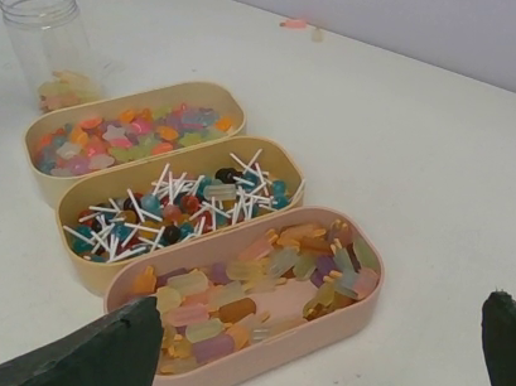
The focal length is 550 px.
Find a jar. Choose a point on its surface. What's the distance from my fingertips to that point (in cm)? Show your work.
Where the fingertips would meet: pixel (320, 307), depth ≈ 14.9 cm
Jar: pixel (39, 9), depth ≈ 46.5 cm
Ahead = object depth - fingertip depth = 46.5 - 14.9 = 31.6 cm
Right of the fingertips ≈ -24.5 cm
Down from the fingertips ≈ -21.8 cm
Total distance = sqrt(ahead^2 + right^2 + down^2) = sqrt(31.6^2 + (-24.5)^2 + (-21.8)^2) = 45.5 cm
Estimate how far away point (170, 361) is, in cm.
35.1
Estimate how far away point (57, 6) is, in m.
0.473
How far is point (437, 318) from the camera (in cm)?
41.7
